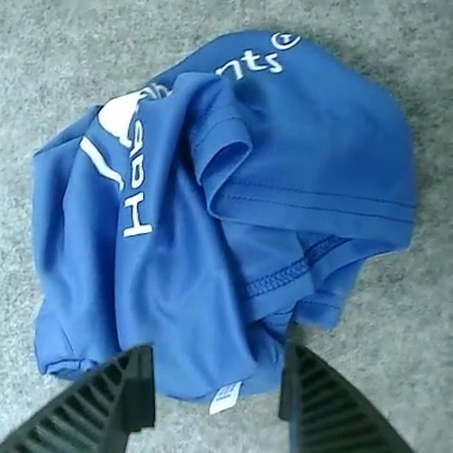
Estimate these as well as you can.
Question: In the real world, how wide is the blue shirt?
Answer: The width across the blue shirt works out to 178 mm.

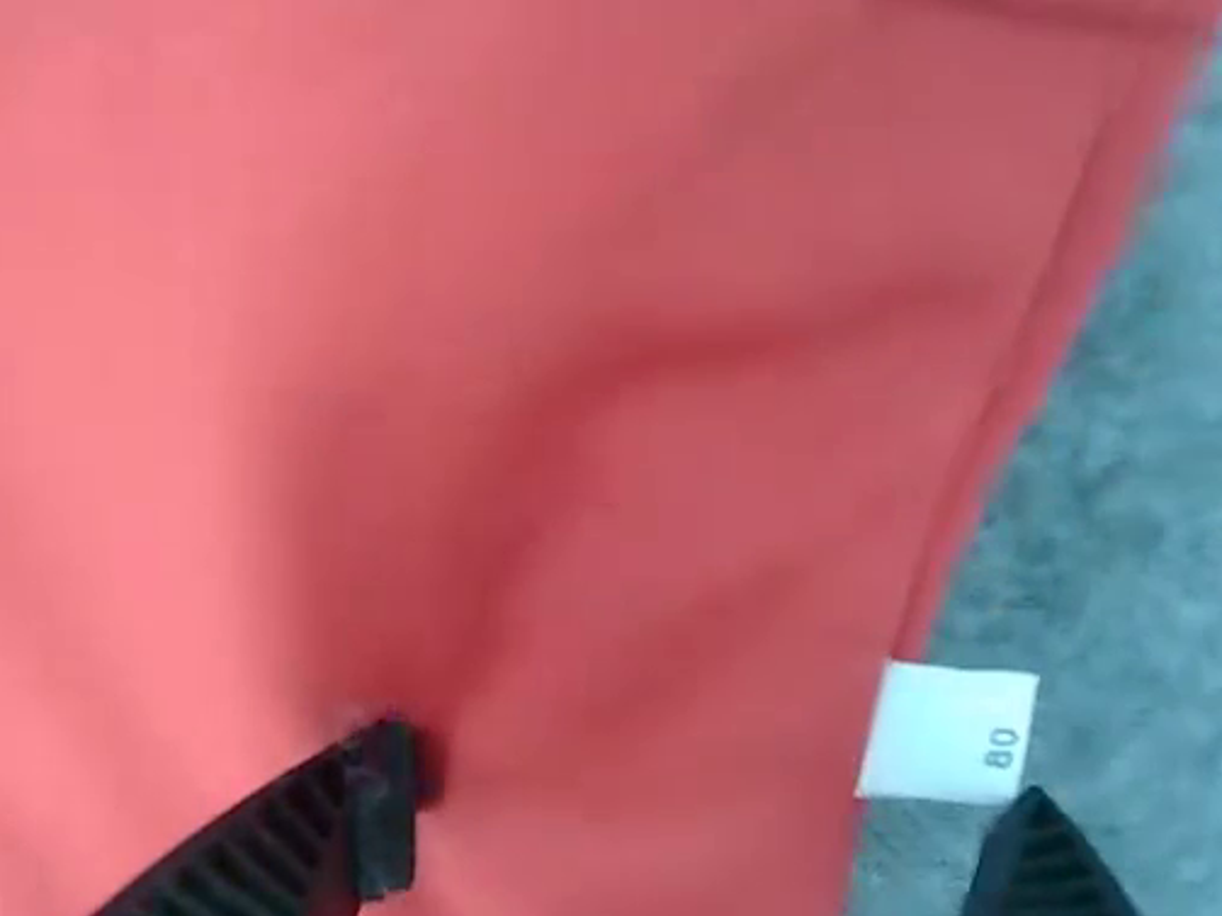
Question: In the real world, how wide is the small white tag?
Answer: The width across the small white tag works out to 20 mm.

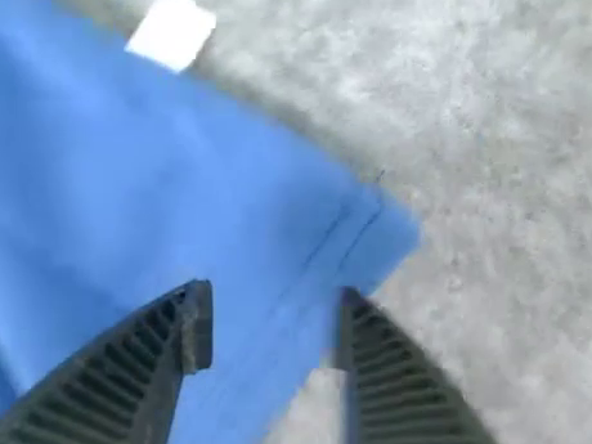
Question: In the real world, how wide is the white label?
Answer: The width across the white label works out to 16 mm.

